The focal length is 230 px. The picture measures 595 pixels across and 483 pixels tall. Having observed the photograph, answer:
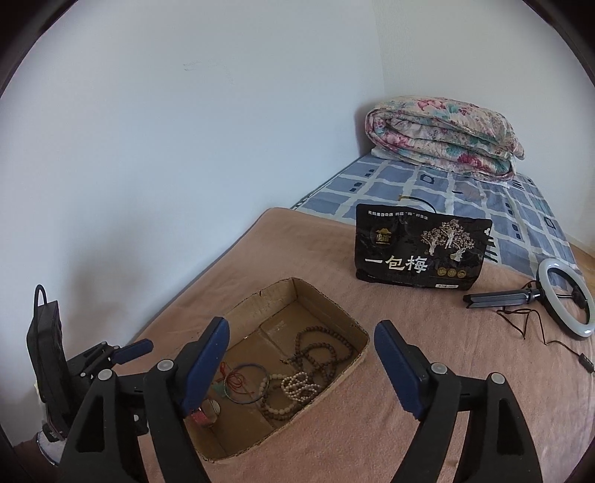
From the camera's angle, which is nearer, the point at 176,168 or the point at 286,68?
the point at 176,168

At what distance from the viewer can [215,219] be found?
0.50 m

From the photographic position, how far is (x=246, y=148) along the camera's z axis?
498 millimetres

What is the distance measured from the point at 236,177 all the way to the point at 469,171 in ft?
3.10

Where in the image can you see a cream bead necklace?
(299, 386)

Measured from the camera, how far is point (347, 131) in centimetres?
85.8

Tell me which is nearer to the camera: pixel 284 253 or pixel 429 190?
pixel 284 253

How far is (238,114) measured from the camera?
17.36 inches

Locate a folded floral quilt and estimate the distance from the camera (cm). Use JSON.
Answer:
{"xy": [443, 136], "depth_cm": 73.0}

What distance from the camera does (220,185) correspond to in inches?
18.85

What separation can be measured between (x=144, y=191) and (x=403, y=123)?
97.4 centimetres

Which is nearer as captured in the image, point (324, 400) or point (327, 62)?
point (324, 400)

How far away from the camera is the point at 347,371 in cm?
24.8

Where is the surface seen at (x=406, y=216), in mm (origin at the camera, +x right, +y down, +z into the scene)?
(168, -65, 326)

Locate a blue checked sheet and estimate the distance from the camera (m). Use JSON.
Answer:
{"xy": [405, 186], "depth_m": 0.716}

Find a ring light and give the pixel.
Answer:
(565, 297)

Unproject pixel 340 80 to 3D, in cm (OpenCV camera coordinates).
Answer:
(16.6, -71.0, 70.4)

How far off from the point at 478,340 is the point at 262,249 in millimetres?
483

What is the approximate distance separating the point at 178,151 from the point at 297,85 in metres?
0.43

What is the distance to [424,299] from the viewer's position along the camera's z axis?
1.187 feet

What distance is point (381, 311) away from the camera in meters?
0.36
